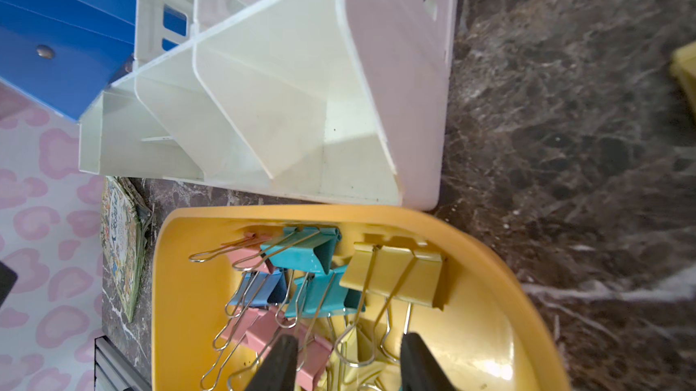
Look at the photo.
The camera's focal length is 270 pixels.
Which horizontal and vertical shift centers the end effector on the organiser near x=291, y=96, in m? A rough figure will do. Digits only. Positive means right and down.
Answer: [-0.03, -0.06]
would 0.054 metres of forward travel leave the gripper short of the organiser near x=291, y=96
Answer: yes
